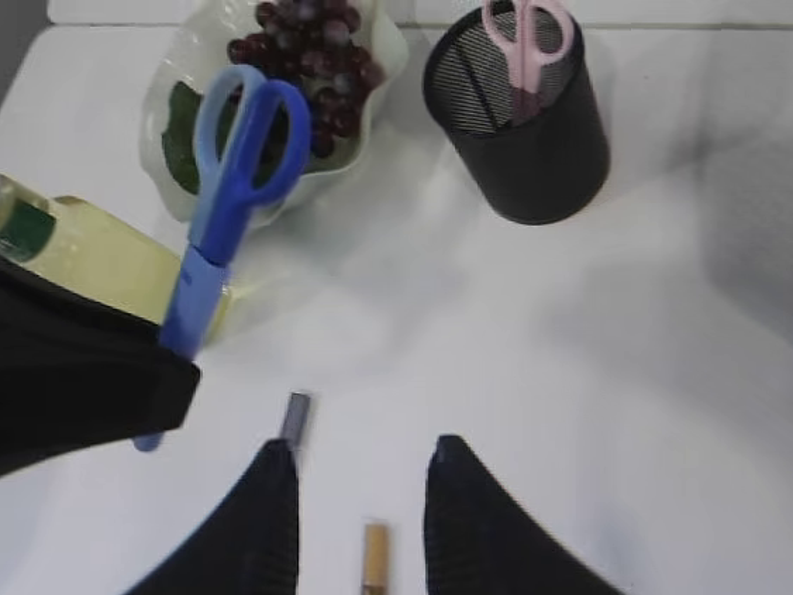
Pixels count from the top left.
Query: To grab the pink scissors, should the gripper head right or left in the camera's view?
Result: right
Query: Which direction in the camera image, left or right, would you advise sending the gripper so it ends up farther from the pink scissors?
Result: left
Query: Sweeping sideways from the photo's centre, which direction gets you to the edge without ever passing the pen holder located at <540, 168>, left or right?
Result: left
